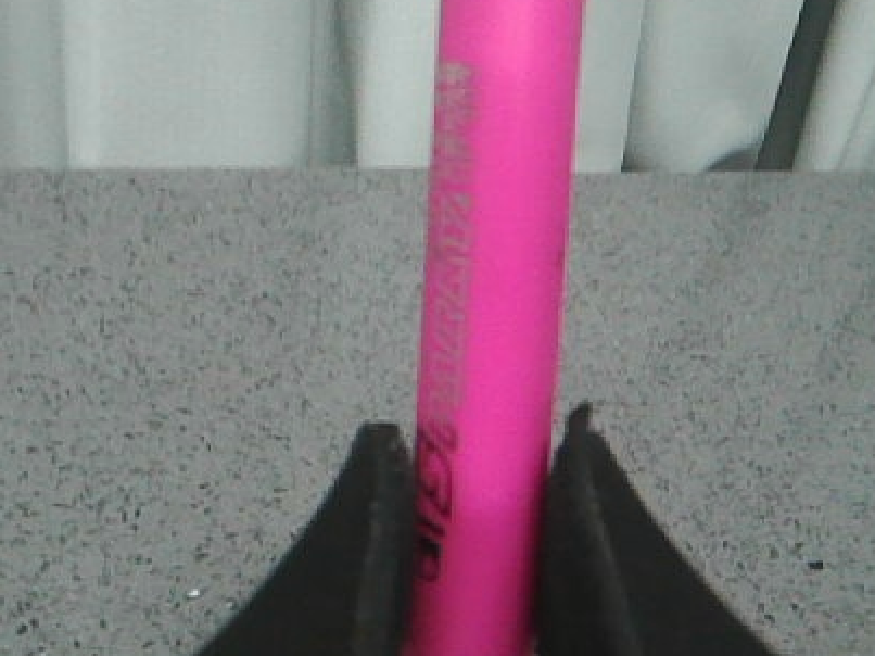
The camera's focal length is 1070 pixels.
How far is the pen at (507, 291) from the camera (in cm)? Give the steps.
Physical span ≈ 1.3 cm
Edge pixels: (423, 286), (562, 295)
Apparent span = √((562 - 423)² + (295 - 286)²) = 139 px
Depth = focal length · physical span / apparent span = 1070 · 1.3 / 139 = 10.0 cm
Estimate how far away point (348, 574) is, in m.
0.082
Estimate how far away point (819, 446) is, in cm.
36.1
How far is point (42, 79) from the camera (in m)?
0.400
